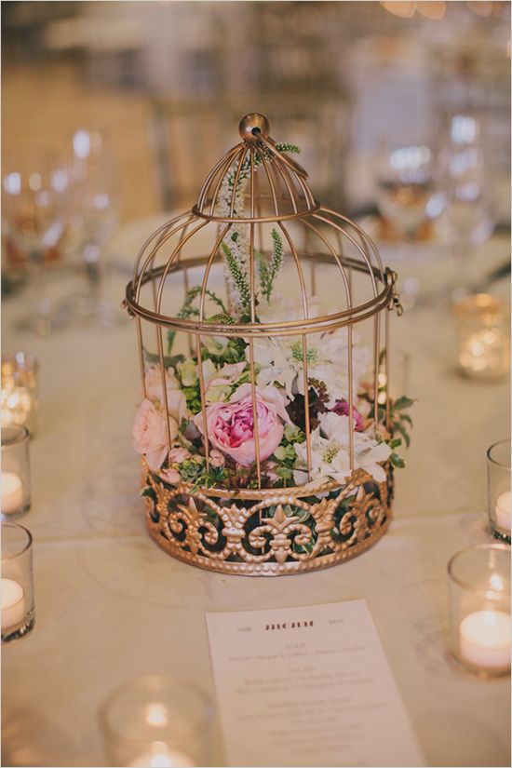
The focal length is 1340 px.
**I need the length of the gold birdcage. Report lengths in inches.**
11.9

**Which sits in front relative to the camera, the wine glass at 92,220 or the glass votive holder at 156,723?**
glass votive holder

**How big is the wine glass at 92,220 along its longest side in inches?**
7.6

